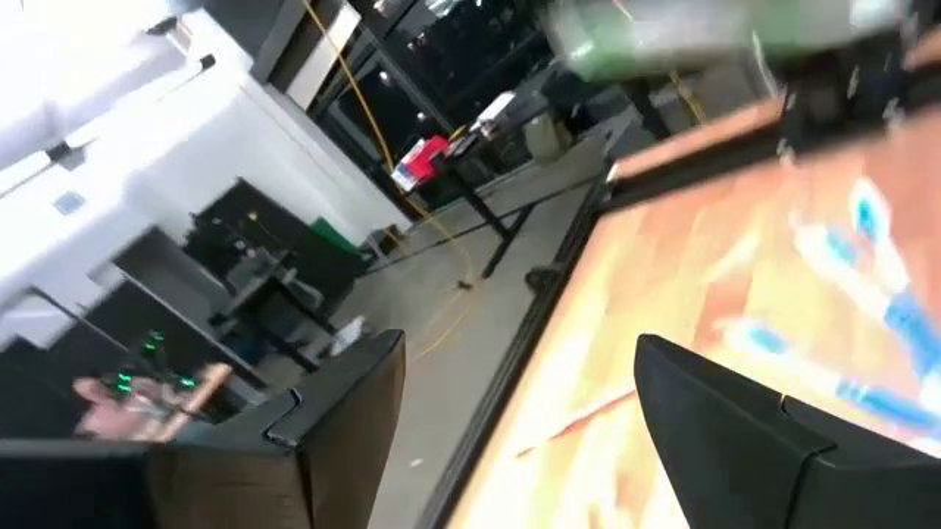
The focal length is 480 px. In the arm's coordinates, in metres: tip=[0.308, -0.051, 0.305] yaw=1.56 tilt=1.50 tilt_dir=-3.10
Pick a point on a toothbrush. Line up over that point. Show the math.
Toothbrush: at (879, 404)
Spot straight below the gripper: below the picture
Error right in the picture ≈ 0.126 m
Error up in the picture ≈ 0.178 m
Picture right, in the arm's axes = (cos(yaw), sin(yaw)) = (cos(1.56), sin(1.56)) = (0.011, 1.000)
Picture up, in the arm's axes = (-sin(yaw), cos(yaw)) = (-1.000, 0.011)
Move = error right · picture right + error up · picture up = 0.126 · (0.011, 1.000) + 0.178 · (-1.000, 0.011) = (-0.177, 0.128) m
New position = tip + move = (0.308, -0.051) + (-0.177, 0.128) = (0.131, 0.077) m
Distance to move = √((-0.177)² + 0.128²) = 0.218 m
Lined up before moving (within 0.02 m)? 0.218 ≥ 0.02, so no
